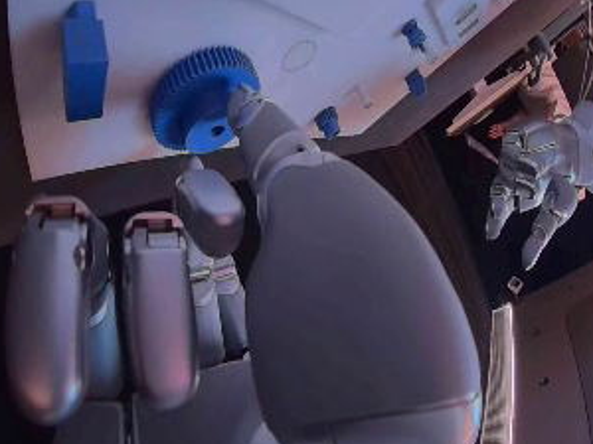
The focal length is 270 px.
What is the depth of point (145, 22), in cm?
8.8
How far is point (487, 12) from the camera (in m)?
0.191
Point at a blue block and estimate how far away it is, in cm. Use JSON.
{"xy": [85, 58], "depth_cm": 6.0}
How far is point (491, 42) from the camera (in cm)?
31.0
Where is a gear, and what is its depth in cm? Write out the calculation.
Position in the image: (202, 93)
Endpoints: (174, 149), (228, 46)
Apparent span = sqrt((228 - 174)**2 + (149 - 46)**2) = 116 px
True span ~ 5.4 cm
Distance = focal length * true span / apparent span = 270 * 5.4 / 116 = 12.6 cm
